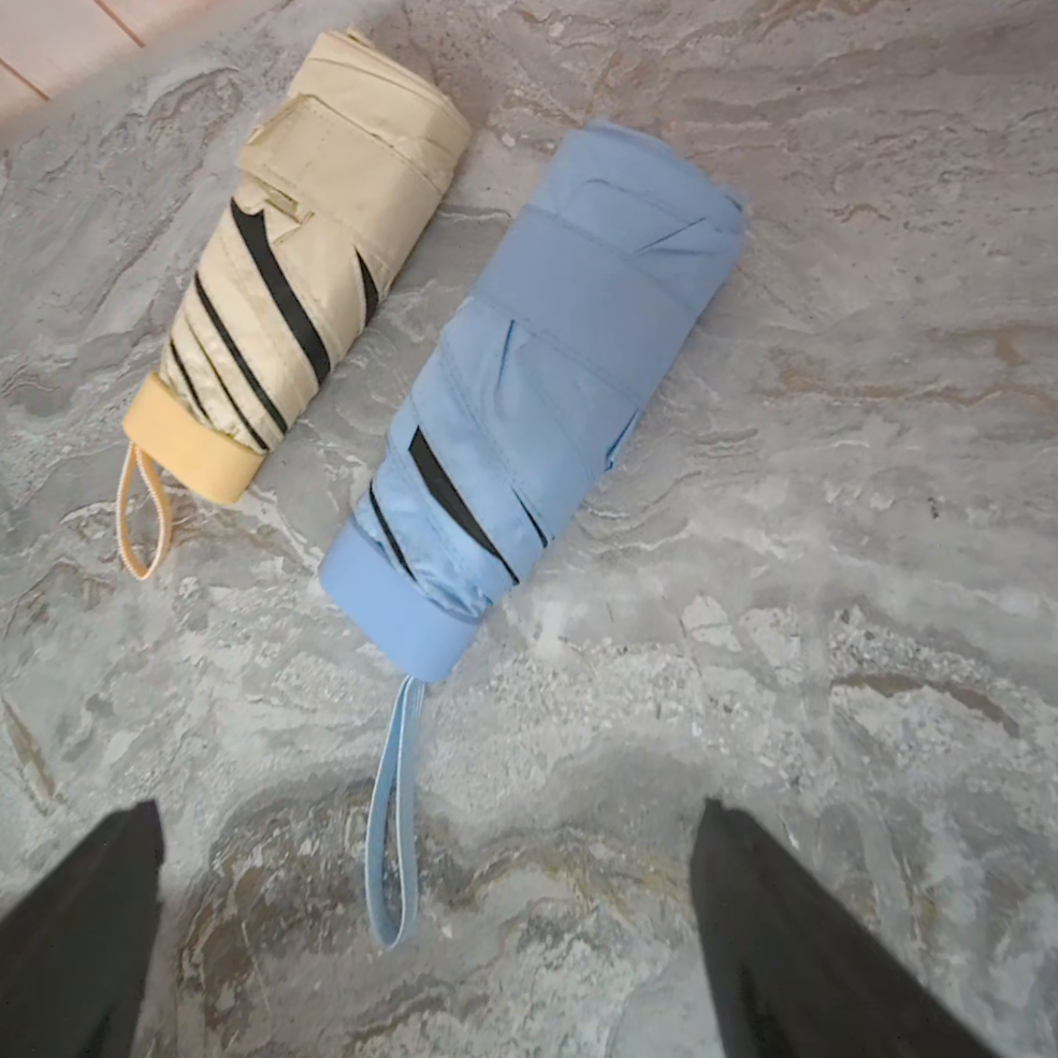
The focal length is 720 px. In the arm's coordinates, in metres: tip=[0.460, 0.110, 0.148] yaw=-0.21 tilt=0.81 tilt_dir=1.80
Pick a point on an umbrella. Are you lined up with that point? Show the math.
Umbrella: at (348, 165)
Spot straight below the gripper: (619, 730)
Error right in the picture ~ -0.070 m
Error up in the picture ~ 0.164 m
Picture right, in the arm's axes = (cos(yaw), sin(yaw)) = (cos(-0.21), sin(-0.21)) = (0.978, -0.208)
Picture up, in the arm's axes = (-sin(yaw), cos(yaw)) = (0.208, 0.978)
Move = error right * picture right + error up * picture up = -0.070 * (0.978, -0.208) + 0.164 * (0.208, 0.978) = (-0.034, 0.175) m
Target = tip + move = (0.460, 0.110) + (-0.034, 0.175) = (0.426, 0.285) m
Distance to move = sqrt((-0.034)**2 + 0.175**2) = 0.178 m
Lined up (within 0.02 m)? 0.178 >= 0.02, so no
